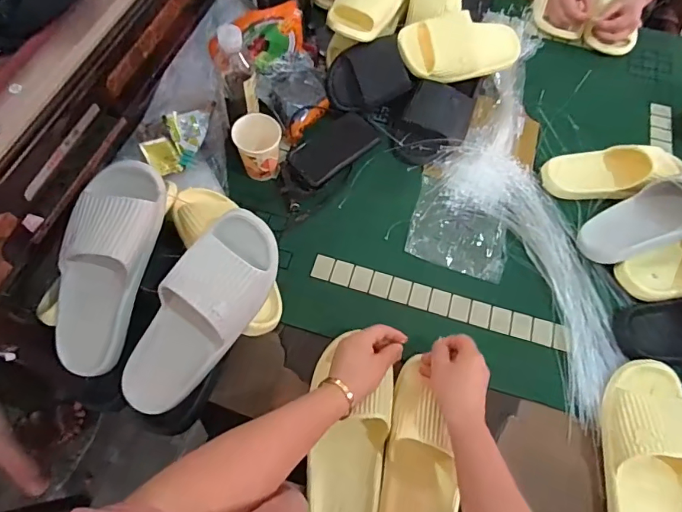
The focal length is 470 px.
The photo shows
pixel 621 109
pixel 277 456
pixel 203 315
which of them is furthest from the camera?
pixel 621 109

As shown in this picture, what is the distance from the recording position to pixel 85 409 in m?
1.090

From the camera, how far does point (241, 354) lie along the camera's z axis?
0.658 m

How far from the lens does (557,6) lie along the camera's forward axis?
0.952m

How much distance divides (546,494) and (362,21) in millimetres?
773

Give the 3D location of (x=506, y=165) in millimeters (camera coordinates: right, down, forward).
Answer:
(281, -153, 793)

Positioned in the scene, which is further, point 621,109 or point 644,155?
point 621,109

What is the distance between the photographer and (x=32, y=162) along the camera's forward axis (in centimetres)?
52.3

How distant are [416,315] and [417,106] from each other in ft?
1.195

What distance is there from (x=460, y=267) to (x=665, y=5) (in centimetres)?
97.9

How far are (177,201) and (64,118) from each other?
17.8cm

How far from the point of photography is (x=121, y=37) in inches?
23.78

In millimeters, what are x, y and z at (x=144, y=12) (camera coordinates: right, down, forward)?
(-265, -327, 629)

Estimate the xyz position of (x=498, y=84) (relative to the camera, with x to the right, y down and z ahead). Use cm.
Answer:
(30.3, -33.0, 89.8)

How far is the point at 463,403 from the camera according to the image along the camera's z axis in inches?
20.81

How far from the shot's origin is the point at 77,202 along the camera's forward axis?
1.961ft

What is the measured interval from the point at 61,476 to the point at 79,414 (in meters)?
0.131

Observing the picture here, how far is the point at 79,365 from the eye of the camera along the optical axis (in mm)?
590

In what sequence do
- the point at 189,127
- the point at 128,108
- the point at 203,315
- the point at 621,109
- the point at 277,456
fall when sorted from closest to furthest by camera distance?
the point at 277,456 < the point at 203,315 < the point at 128,108 < the point at 189,127 < the point at 621,109

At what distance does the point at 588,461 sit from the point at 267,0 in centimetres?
86.4

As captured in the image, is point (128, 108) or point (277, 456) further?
point (128, 108)

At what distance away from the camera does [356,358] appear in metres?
0.568

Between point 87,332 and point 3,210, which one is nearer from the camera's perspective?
point 3,210
